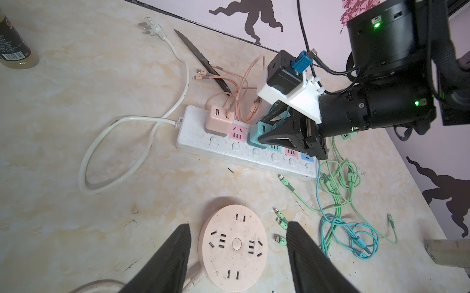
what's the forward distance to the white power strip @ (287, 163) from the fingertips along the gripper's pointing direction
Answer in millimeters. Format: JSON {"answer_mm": 218}
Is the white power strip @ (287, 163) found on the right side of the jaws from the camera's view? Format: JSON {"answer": true}
